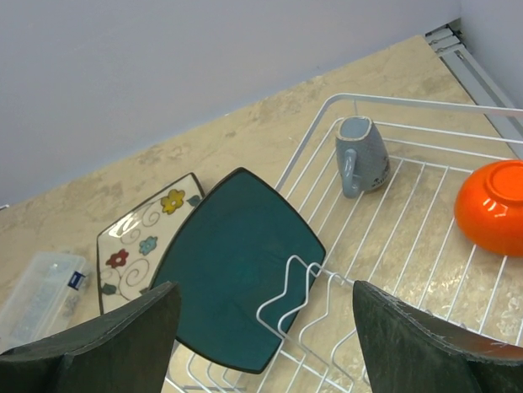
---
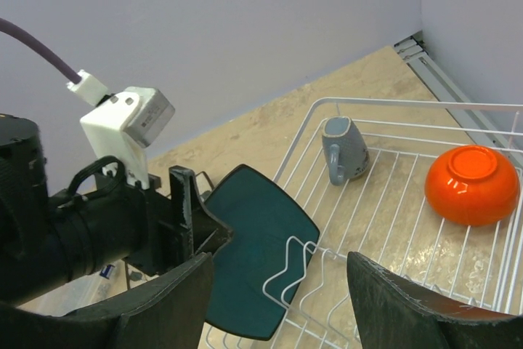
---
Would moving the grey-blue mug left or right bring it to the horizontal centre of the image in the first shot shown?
left
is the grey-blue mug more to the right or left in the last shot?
right
